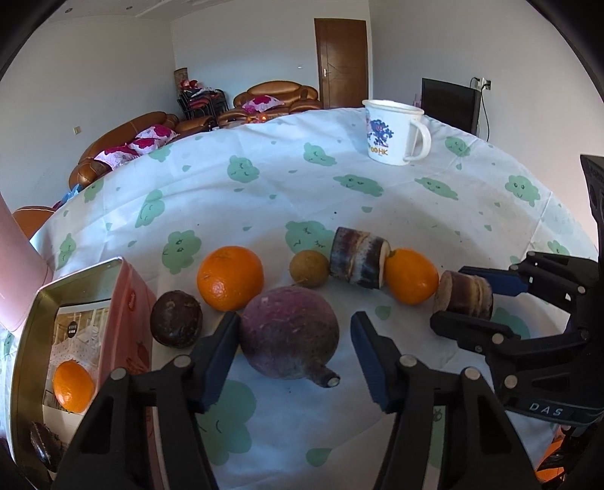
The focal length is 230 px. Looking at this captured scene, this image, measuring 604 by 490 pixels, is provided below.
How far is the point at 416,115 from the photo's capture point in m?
0.253

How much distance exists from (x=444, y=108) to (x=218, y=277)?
1.788m

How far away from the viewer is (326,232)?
0.676 ft

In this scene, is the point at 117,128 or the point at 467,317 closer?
the point at 467,317

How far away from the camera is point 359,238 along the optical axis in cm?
14.6

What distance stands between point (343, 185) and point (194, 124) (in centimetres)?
331.5

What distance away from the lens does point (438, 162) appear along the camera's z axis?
31.1 centimetres

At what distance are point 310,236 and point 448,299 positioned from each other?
12.7 centimetres

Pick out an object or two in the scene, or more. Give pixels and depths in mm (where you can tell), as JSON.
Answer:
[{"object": "mug", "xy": [395, 132], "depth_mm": 274}, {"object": "purple root", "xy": [289, 332], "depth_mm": 94}, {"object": "tin", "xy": [26, 339]}]

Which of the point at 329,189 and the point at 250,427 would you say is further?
the point at 329,189

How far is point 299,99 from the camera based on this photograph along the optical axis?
2.898m

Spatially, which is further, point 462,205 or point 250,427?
point 462,205

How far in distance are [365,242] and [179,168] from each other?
29.5 centimetres

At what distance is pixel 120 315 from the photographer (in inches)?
4.37

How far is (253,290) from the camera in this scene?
0.485 ft

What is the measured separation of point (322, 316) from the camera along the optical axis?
0.103 m

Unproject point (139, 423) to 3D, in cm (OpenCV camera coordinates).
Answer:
(-5.2, 5.6, 4.9)

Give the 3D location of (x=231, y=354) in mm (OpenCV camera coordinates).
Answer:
(-29, 44, 96)
